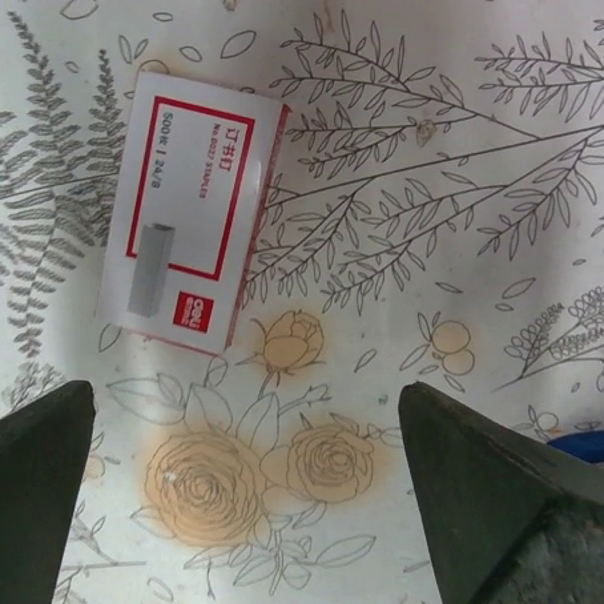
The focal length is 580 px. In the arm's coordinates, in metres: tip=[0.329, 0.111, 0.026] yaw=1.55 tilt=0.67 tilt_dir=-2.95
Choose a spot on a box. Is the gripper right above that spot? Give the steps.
Box: pixel (206, 129)
Spot straight below the gripper: (259, 370)
Offset right in the picture ≈ -0.011 m
Offset up in the picture ≈ 0.067 m
Picture right, in the arm's axes = (cos(yaw), sin(yaw)) = (cos(1.55), sin(1.55)) = (0.021, 1.000)
Picture up, in the arm's axes = (-sin(yaw), cos(yaw)) = (-1.000, 0.021)
Move = offset right · picture right + offset up · picture up = -0.011 · (0.021, 1.000) + 0.067 · (-1.000, 0.021) = (-0.067, -0.010) m
Goal = tip + move = (0.329, 0.111) + (-0.067, -0.010) = (0.262, 0.101) m
Distance to move = √((-0.067)² + (-0.010)²) = 0.068 m
Lined up (within 0.02 m)? 0.068 ≥ 0.02, so no
